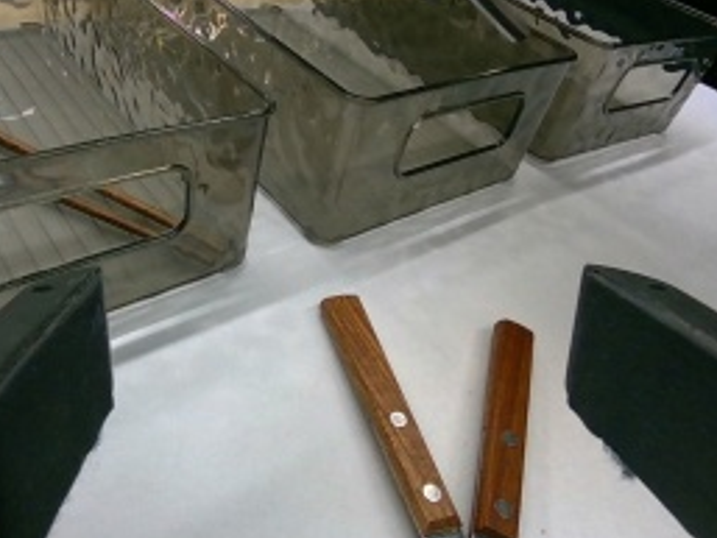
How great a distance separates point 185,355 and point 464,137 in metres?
0.237

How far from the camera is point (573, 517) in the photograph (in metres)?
0.211

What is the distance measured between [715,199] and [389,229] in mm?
234

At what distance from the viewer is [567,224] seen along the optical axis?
1.130 ft

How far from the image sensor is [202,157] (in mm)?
201

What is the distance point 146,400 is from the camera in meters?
0.201

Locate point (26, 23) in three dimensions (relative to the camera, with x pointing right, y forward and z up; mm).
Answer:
(-217, 369, 160)

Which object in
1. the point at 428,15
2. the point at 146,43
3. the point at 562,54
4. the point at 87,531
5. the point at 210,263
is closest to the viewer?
the point at 87,531

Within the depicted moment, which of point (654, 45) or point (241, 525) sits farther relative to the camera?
point (654, 45)

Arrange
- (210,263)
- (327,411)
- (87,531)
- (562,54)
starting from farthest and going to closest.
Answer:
(562,54), (210,263), (327,411), (87,531)

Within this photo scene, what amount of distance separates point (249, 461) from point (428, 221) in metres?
0.164

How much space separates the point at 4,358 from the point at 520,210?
309 millimetres

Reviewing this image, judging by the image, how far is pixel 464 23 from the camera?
0.365 m

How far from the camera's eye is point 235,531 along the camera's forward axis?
0.581 feet

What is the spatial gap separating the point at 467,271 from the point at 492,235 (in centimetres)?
3.7

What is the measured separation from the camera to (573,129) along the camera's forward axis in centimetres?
37.4

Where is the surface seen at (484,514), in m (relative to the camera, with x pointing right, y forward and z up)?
(0.037, 0.188, -0.074)

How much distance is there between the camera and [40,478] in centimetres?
7.0

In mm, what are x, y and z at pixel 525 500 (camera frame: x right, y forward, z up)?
(55, 211, -77)

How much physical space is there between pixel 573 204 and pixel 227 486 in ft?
0.854

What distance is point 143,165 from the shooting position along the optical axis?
0.186 meters

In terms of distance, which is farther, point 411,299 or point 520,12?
point 520,12
